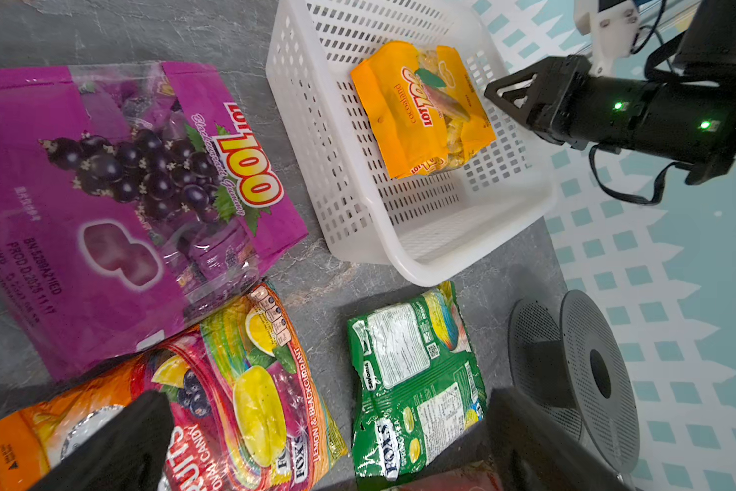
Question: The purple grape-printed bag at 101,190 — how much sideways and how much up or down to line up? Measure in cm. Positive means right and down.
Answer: -11.0, -2.7

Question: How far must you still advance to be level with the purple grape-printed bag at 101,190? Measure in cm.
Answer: 9.1

